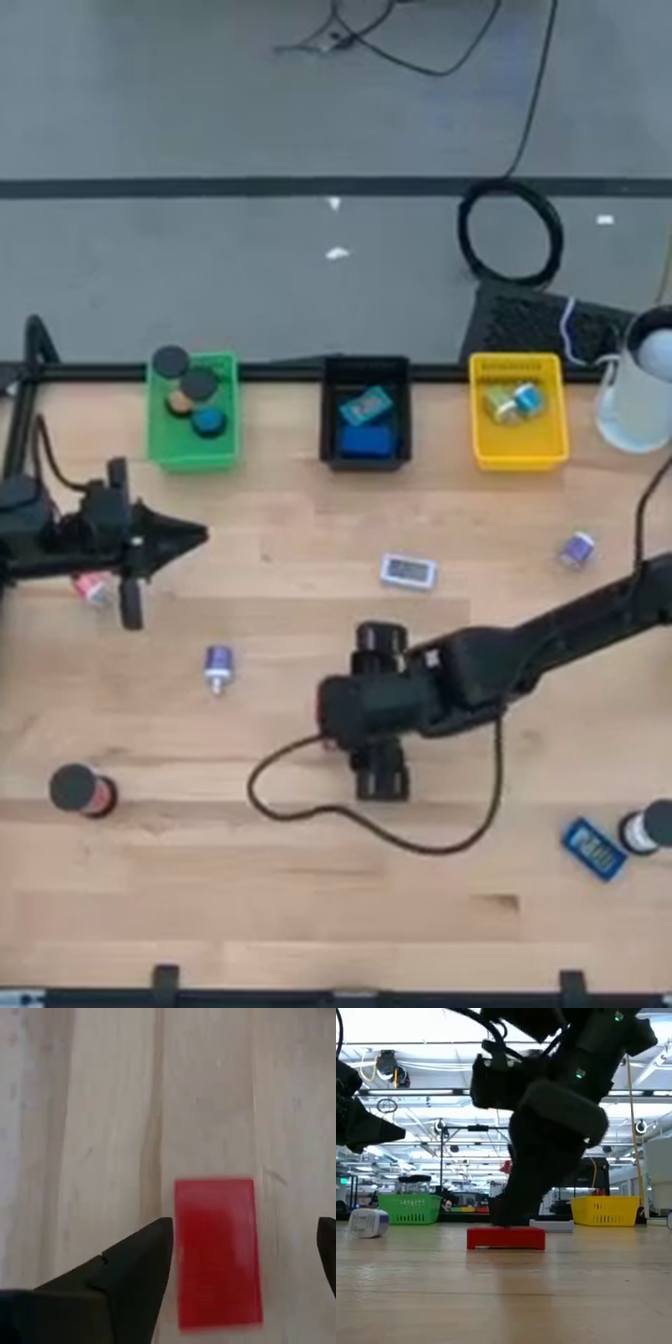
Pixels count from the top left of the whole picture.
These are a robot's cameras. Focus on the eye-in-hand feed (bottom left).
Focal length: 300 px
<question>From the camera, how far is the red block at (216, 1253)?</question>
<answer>Close to 11.8 centimeters.</answer>
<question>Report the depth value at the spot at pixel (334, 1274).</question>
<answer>I'd estimate 8.7 centimeters.</answer>
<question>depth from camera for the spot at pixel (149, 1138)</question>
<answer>I'd say 14.7 centimeters.</answer>
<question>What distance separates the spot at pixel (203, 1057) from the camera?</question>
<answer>Around 15.3 centimeters.</answer>
